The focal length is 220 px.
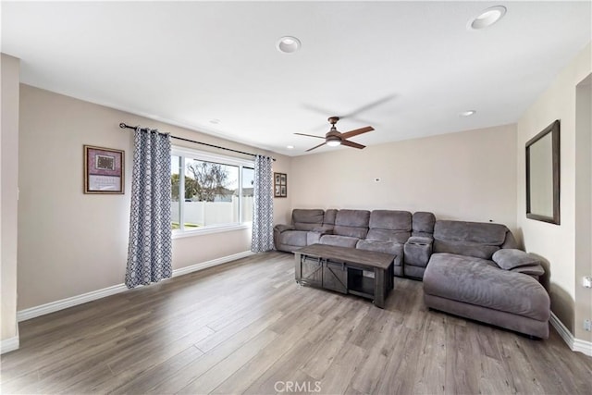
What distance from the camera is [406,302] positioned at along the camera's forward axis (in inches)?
110

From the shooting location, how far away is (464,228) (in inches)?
143

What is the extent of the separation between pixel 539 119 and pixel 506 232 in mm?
1622

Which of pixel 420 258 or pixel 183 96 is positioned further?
pixel 420 258

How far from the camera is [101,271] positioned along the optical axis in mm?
2871

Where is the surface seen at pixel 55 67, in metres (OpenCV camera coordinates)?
(-2.25, -1.21, 2.07)

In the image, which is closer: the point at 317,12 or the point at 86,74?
the point at 317,12

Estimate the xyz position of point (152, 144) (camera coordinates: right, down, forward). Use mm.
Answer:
(-2091, -767, 3230)

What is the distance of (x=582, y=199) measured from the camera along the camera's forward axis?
6.21ft

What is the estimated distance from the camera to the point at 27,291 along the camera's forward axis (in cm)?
234

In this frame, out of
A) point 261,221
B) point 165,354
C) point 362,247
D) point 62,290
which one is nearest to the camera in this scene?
point 165,354

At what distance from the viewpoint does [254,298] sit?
113 inches

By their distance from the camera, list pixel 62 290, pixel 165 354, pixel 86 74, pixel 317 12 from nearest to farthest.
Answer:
pixel 317 12 < pixel 165 354 < pixel 86 74 < pixel 62 290

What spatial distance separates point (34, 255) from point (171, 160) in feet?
6.24

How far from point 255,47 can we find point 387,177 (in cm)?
385

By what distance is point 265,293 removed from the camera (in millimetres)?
3010

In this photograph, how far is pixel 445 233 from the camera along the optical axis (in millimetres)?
3750

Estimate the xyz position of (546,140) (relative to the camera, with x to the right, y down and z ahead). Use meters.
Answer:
(2.79, -0.64, 2.48)

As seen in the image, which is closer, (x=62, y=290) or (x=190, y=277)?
(x=62, y=290)

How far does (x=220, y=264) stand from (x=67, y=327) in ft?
7.34

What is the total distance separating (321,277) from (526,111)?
367 centimetres

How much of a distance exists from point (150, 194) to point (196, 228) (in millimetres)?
1066

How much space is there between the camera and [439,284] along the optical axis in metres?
2.45
